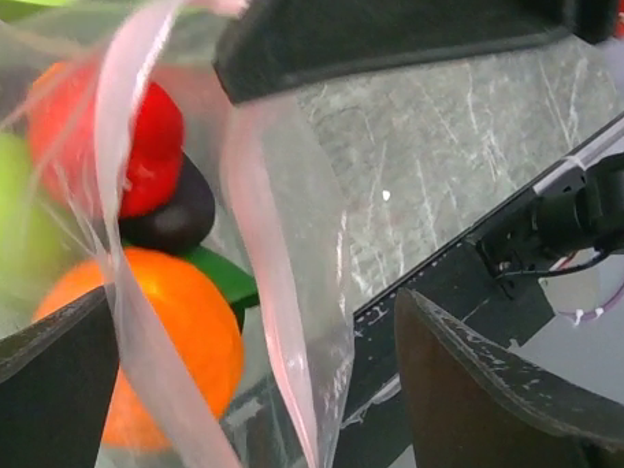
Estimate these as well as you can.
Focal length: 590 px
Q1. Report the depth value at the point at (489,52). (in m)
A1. Around 0.137 metres.

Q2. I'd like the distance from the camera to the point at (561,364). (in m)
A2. The depth is 0.626 metres.

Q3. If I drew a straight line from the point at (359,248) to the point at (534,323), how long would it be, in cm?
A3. Close to 21.6 centimetres.

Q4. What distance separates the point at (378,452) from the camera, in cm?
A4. That's 50.0 centimetres.

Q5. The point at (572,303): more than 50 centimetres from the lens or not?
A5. Yes.

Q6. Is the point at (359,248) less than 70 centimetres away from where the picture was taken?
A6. Yes.

